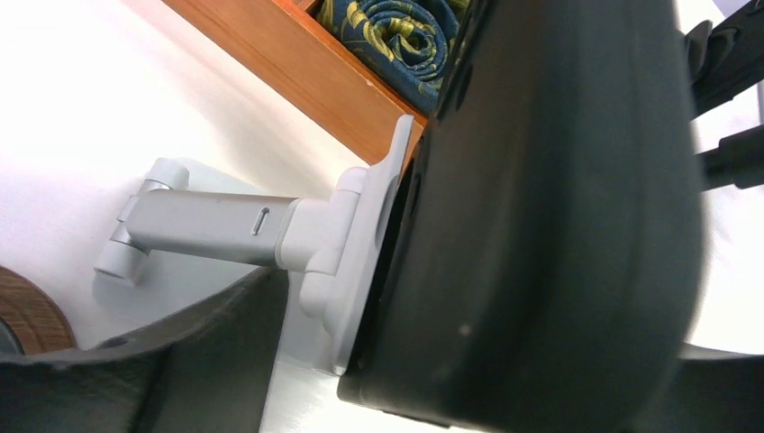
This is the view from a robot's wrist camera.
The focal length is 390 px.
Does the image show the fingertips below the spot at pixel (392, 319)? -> No.
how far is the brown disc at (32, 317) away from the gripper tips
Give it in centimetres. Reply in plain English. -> The brown disc at (32, 317) sits 11.7 cm from the gripper's fingertips.
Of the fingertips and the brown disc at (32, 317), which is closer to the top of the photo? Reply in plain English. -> The fingertips are nearer the top of the photo than the brown disc at (32, 317).
